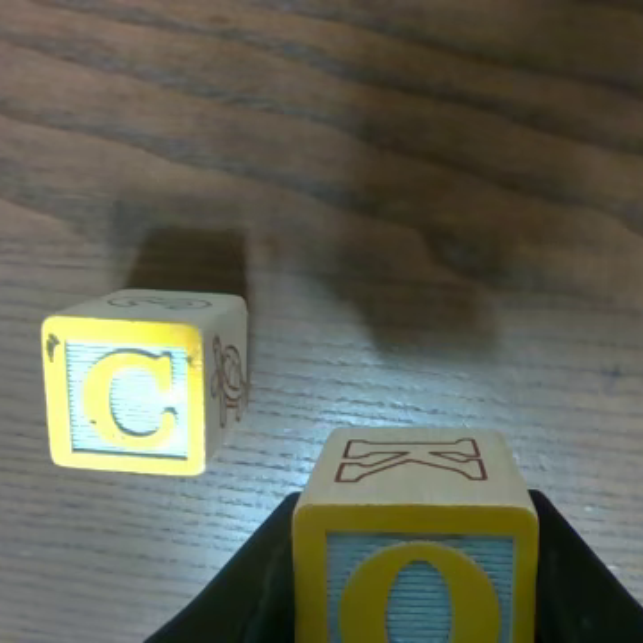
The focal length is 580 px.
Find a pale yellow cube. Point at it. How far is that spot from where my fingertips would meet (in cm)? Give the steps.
Where the fingertips would meet: pixel (396, 527), depth ≈ 9.5 cm
Pale yellow cube: pixel (145, 347), depth ≈ 10.5 cm
Forward = object depth - fingertip depth = 10.5 - 9.5 = 1.0 cm
Right of the fingertips ≈ -4.6 cm
Down from the fingertips ≈ -2.9 cm
Straight-line distance = √(forward² + right² + down²) = √(1.0² + (-4.6)² + (-2.9)²) = 5.5 cm
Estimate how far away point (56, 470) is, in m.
0.14
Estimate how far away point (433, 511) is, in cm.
7.1
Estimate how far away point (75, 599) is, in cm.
15.1
